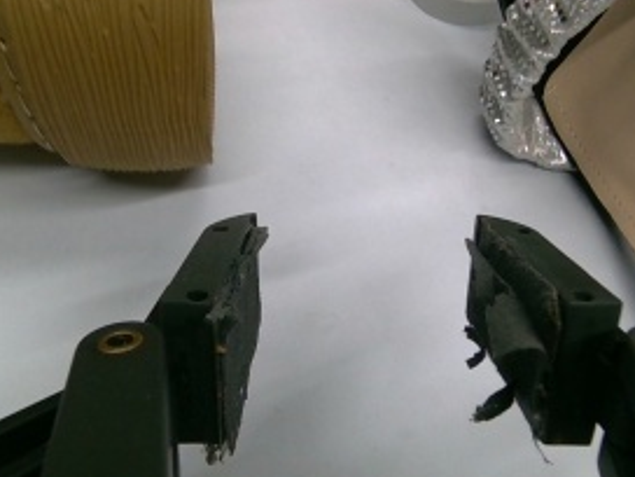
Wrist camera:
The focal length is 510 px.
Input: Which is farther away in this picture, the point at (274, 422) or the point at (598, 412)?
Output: Of the point at (274, 422) and the point at (598, 412), the one with the larger depth is the point at (274, 422).
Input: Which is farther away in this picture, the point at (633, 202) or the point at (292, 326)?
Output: Of the point at (633, 202) and the point at (292, 326), the one with the larger depth is the point at (633, 202).
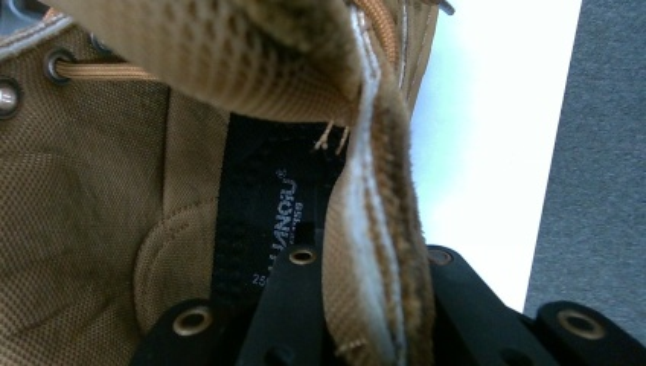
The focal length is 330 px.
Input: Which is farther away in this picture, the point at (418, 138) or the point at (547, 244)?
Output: Of the point at (418, 138) and the point at (547, 244), the one with the larger depth is the point at (547, 244).
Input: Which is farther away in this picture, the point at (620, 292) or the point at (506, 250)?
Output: Of the point at (620, 292) and the point at (506, 250), the one with the larger depth is the point at (620, 292).
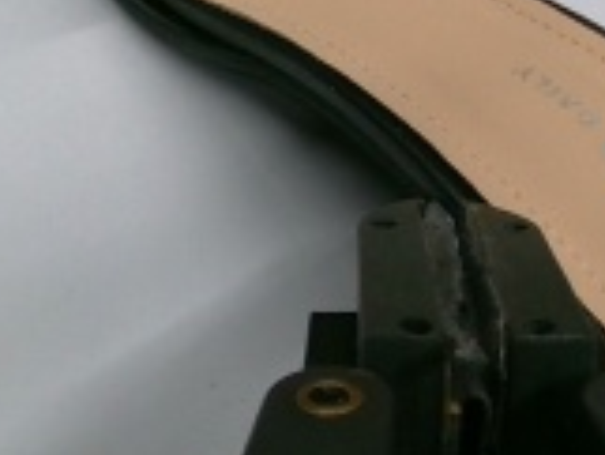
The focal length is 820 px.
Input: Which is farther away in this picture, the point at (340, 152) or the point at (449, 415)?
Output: Of the point at (340, 152) and the point at (449, 415), the one with the larger depth is the point at (340, 152).
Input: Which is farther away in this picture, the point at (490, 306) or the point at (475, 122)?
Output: Of the point at (490, 306) and the point at (475, 122), the one with the larger depth is the point at (475, 122).
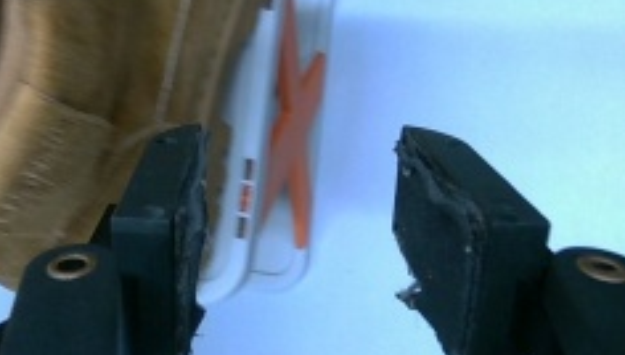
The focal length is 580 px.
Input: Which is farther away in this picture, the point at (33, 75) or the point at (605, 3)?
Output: Of the point at (33, 75) and the point at (605, 3), the one with the larger depth is the point at (605, 3).
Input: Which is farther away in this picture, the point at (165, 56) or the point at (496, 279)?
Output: Of the point at (165, 56) and the point at (496, 279), the one with the larger depth is the point at (165, 56).
